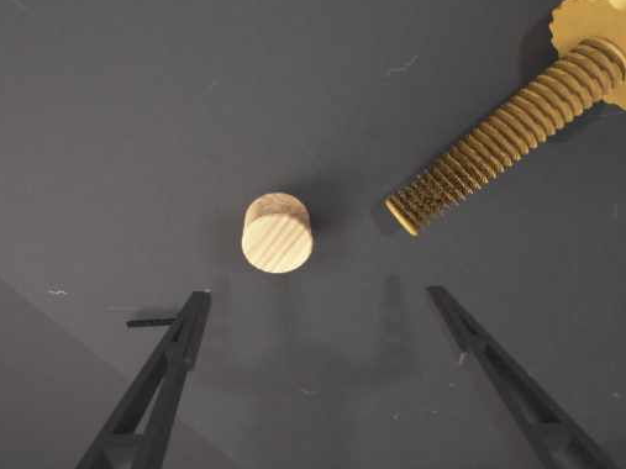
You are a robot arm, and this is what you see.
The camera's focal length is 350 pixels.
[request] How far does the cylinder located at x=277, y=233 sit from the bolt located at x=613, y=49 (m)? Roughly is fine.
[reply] About 0.13 m, straight-line.
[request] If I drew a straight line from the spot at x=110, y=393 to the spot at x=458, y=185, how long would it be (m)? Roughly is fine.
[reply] Around 1.87 m, point to point.
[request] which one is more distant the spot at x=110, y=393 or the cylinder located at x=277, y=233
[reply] That's the spot at x=110, y=393.
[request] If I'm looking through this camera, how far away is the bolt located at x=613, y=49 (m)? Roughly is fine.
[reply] It's 0.11 m away.
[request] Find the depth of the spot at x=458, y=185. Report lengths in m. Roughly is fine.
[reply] 0.14 m, roughly.
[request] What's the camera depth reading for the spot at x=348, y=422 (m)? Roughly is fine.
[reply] Close to 0.27 m.
